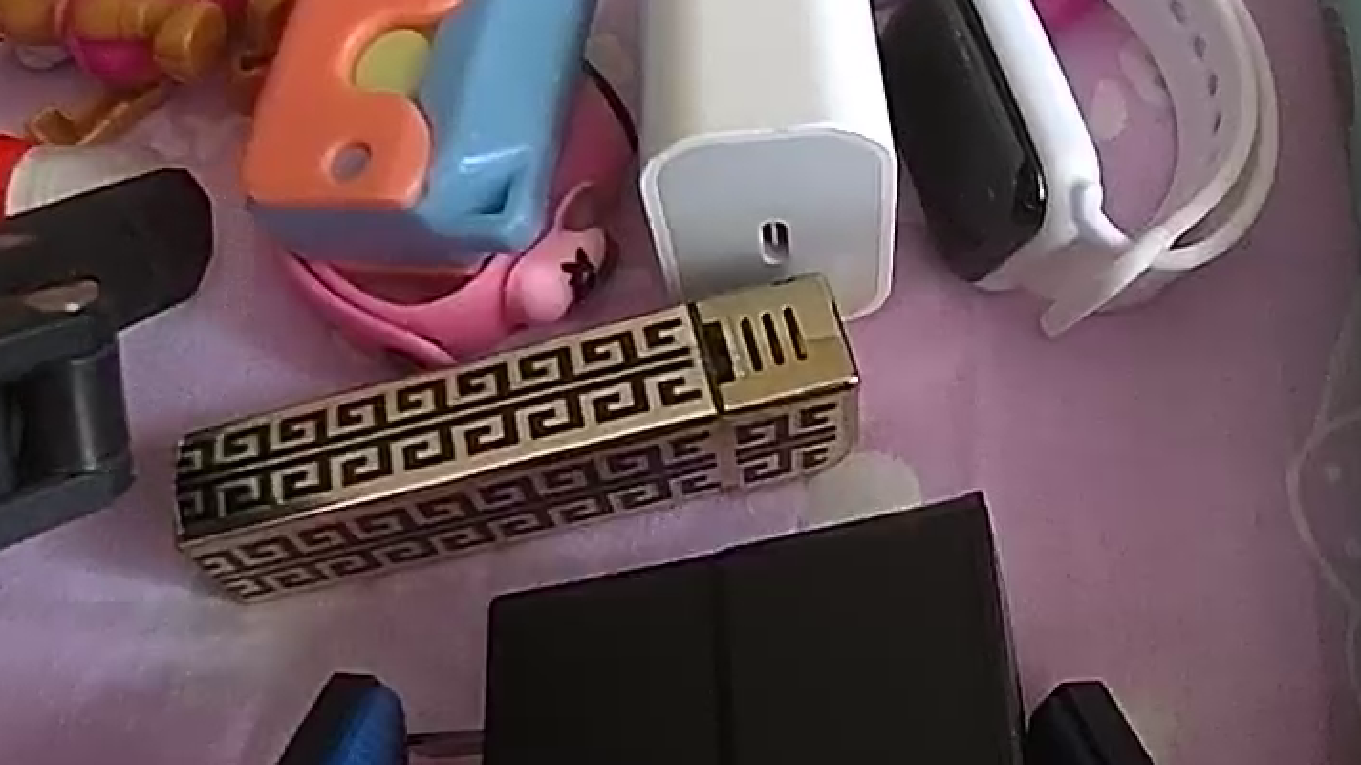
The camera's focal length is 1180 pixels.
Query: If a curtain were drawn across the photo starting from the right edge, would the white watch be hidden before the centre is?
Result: Yes
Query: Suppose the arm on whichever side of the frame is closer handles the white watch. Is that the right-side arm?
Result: Yes
